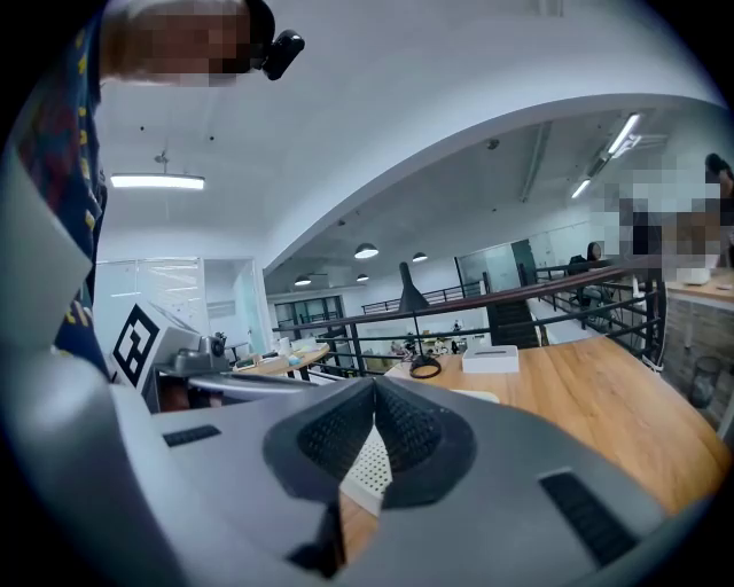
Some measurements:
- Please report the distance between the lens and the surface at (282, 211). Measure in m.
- 2.486 m
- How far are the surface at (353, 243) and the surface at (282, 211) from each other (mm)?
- 2932 mm
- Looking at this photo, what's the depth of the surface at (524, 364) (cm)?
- 50.5 cm
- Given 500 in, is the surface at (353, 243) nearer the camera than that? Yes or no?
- yes
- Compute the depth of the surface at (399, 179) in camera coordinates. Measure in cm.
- 141.2 cm
